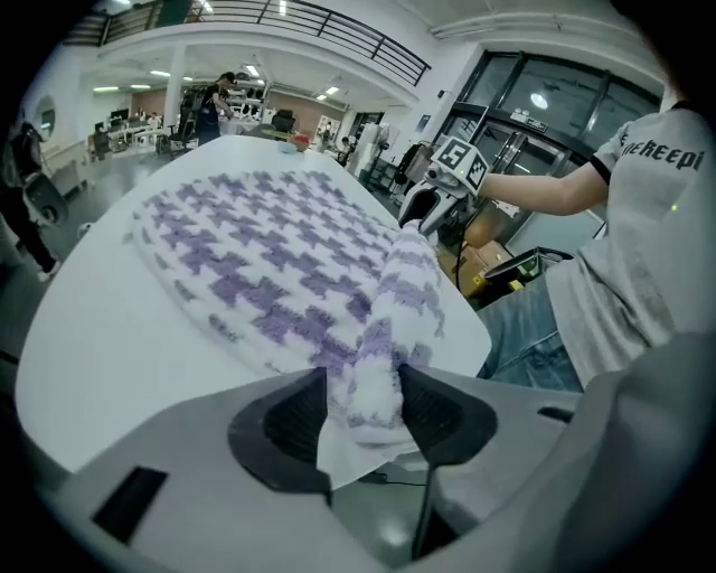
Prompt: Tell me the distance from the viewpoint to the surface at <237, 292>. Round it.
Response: Approximately 6 in

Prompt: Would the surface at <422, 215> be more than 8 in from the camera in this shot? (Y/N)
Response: Y

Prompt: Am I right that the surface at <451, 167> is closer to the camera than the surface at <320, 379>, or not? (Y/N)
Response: N

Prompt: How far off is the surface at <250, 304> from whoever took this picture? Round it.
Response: Approximately 6 in

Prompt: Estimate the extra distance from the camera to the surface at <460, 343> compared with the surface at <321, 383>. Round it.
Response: Approximately 7 in

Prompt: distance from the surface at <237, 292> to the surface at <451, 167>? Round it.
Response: Approximately 14 in

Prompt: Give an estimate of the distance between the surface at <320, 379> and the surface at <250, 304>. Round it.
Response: Approximately 4 in

